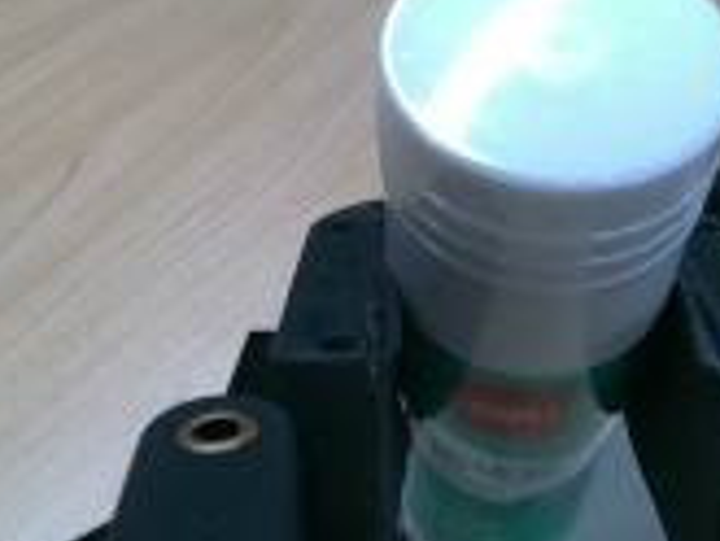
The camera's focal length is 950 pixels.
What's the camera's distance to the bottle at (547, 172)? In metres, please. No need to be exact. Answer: around 0.07 m
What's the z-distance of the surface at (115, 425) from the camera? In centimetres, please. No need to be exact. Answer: around 27 cm
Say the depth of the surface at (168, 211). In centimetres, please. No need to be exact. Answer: around 33 cm
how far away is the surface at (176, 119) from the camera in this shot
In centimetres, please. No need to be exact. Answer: around 35 cm
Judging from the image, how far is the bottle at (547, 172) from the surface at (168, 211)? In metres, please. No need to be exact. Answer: around 0.27 m
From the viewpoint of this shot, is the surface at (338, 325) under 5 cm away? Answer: no
